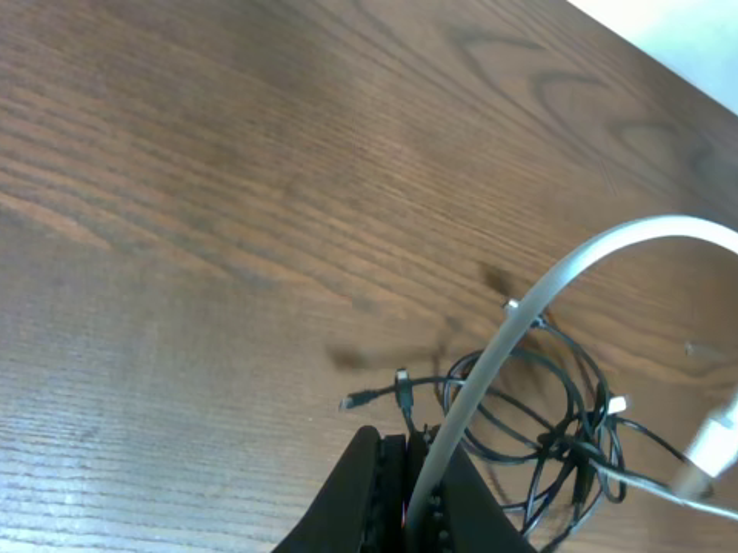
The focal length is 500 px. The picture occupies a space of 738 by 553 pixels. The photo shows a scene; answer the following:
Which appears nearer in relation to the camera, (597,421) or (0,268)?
(0,268)

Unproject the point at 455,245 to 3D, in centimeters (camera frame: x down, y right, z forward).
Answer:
(-2.6, 7.3, 41.1)

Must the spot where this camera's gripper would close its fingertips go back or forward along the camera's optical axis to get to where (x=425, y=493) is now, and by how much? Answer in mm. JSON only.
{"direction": "back", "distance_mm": 23}

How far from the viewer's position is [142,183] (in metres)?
0.321

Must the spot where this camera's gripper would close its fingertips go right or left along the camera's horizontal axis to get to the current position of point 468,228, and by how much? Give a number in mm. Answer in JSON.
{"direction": "right", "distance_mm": 78}

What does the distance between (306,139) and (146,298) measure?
0.504ft

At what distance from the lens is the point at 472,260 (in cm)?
41.7

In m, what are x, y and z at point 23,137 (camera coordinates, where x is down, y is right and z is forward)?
(-0.080, -0.197, 0.299)

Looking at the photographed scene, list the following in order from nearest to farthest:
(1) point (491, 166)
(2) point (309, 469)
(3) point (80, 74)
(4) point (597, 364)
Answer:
(3) point (80, 74) < (2) point (309, 469) < (1) point (491, 166) < (4) point (597, 364)

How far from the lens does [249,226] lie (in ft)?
1.136

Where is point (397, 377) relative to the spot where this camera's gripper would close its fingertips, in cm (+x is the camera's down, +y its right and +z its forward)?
(4.3, 1.6, 28.6)

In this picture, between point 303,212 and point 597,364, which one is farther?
point 597,364

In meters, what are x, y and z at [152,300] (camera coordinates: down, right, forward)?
(0.015, -0.133, 0.320)

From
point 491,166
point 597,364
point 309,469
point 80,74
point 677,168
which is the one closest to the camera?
point 80,74

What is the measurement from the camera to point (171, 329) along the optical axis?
12.71 inches

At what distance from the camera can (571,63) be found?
1.572ft

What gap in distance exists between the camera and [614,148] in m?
0.496

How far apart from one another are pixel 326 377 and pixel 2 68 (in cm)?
26.8

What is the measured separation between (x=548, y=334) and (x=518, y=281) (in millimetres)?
58

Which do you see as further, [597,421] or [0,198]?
[597,421]

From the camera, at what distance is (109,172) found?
0.315 m

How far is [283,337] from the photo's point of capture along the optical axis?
13.81 inches

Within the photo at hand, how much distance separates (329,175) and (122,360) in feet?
0.601

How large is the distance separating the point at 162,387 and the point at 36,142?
0.530 feet

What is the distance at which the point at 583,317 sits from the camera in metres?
0.465

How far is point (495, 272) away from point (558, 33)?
0.828 ft

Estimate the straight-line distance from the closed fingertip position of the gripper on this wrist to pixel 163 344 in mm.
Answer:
262
